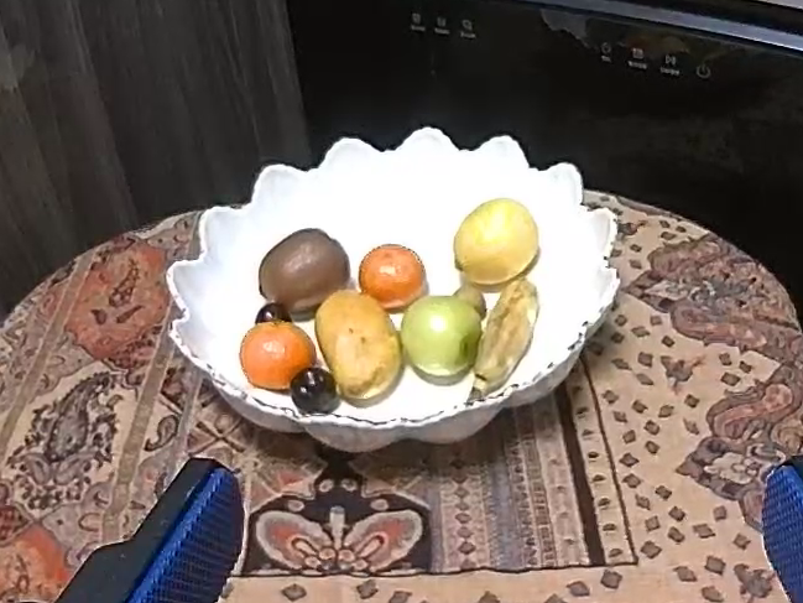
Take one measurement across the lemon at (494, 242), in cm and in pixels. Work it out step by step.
Real size: about 5.9 cm
Edge pixels: (458, 267), (532, 218)
Apparent size = sqrt((532 - 458)^2 + (267 - 218)^2) = 89 px
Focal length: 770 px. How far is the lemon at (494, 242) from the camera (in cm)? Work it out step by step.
Depth = focal length * real size / apparent size = 770 * 5.9 / 89 = 51.0 cm
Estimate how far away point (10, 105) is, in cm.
55.3
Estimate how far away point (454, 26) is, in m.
0.668
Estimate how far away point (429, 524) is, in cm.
38.7
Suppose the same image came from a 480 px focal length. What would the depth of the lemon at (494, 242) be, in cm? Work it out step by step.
Depth = focal length * real size / apparent size = 480 * 5.9 / 89 = 31.8 cm
